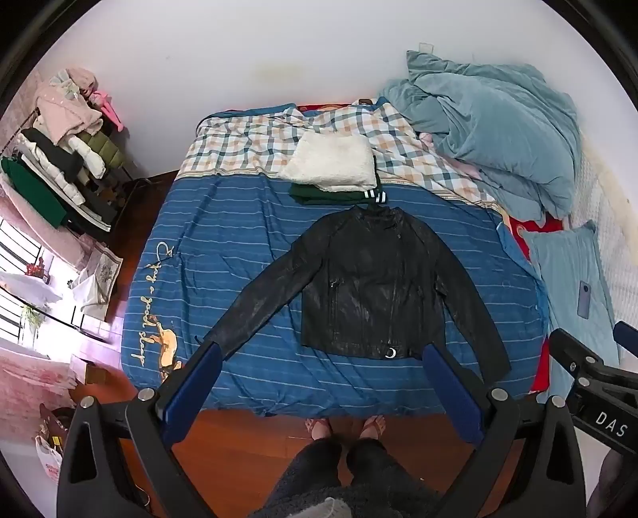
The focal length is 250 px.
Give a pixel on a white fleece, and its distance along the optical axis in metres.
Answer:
(330, 163), 0.620 metres

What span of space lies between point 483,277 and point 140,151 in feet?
6.129

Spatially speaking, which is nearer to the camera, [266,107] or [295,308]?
[295,308]

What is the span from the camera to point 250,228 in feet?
2.157

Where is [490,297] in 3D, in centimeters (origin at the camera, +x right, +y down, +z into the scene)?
(43.8, 7.4, 51.8)

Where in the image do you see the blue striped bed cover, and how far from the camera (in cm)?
(239, 247), 63.2 cm

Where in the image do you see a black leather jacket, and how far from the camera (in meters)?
(370, 287), 0.550 meters

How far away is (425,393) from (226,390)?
1.405ft

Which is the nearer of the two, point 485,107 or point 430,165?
point 485,107

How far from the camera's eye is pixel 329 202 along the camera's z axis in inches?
26.25

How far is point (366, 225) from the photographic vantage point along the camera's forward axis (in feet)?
2.060

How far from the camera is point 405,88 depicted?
2.363 ft

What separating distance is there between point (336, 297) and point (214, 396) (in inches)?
14.28

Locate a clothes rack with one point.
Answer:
(60,159)

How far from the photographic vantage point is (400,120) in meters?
0.743

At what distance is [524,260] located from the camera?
0.554 metres

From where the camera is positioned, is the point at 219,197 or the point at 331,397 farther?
the point at 219,197

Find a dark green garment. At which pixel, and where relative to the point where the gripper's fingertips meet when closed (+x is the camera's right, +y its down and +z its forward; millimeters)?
[330,195], offset (31, -234, 522)

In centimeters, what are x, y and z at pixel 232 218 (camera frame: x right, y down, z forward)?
(-25.3, -14.6, 67.8)

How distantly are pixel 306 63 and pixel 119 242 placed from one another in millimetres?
1474

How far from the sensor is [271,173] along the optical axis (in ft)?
2.486

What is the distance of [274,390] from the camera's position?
0.461 meters
